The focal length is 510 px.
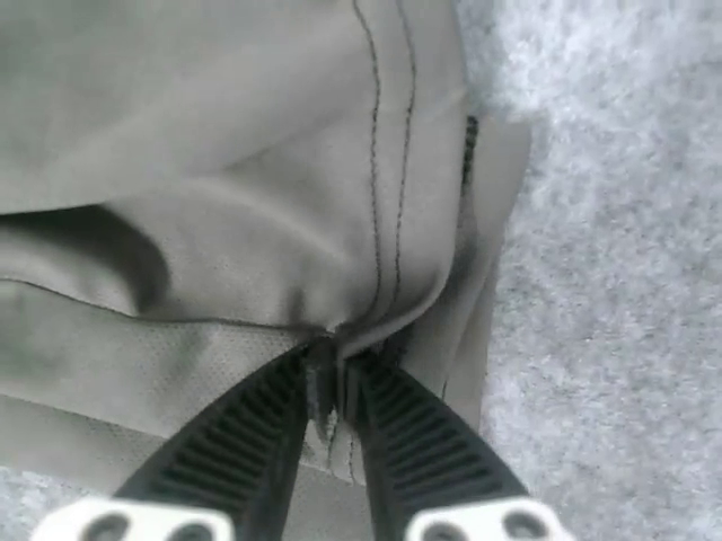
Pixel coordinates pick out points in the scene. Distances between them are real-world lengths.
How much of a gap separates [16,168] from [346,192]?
73 mm

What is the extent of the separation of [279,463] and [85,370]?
0.064 meters

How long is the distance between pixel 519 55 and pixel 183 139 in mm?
76

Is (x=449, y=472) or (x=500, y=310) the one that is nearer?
(x=449, y=472)

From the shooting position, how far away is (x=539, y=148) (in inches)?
4.77

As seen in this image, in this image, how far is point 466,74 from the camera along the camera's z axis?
0.114 metres

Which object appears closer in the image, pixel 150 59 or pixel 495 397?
pixel 150 59

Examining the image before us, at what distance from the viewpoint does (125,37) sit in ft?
0.350

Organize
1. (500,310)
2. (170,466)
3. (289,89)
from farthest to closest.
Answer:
(500,310), (289,89), (170,466)

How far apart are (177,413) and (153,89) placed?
0.254ft

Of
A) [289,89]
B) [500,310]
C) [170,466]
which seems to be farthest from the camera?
[500,310]

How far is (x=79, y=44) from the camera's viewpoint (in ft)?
0.352

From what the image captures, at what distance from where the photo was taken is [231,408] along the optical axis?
100 millimetres

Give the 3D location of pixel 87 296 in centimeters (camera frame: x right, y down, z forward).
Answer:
(-6.8, 0.6, 12.2)

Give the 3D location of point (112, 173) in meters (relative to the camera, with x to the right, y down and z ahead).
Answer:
(-0.057, -0.022, 0.113)

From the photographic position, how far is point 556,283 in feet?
0.435

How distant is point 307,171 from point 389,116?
0.022 metres

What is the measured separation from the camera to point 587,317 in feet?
0.445

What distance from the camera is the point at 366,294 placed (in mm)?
124

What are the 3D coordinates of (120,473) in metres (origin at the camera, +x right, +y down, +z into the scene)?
(-0.068, 0.055, 0.137)

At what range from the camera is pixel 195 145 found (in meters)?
0.111

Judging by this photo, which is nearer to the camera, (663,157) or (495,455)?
(495,455)

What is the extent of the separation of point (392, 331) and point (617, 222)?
6.3 centimetres
